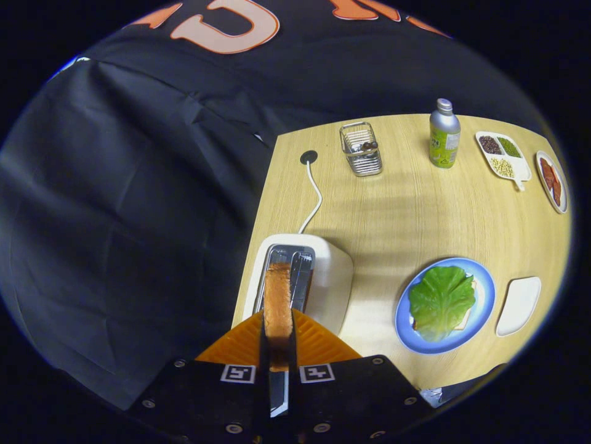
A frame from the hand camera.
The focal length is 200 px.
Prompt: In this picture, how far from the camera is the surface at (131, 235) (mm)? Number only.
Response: 514

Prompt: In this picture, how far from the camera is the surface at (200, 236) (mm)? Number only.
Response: 737

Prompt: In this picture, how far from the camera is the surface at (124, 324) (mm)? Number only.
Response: 401

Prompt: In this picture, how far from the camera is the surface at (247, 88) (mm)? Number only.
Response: 640

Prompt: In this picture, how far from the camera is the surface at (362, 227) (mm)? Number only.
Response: 425

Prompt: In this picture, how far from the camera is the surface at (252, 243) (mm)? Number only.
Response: 573

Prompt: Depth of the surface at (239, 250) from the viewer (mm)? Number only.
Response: 887

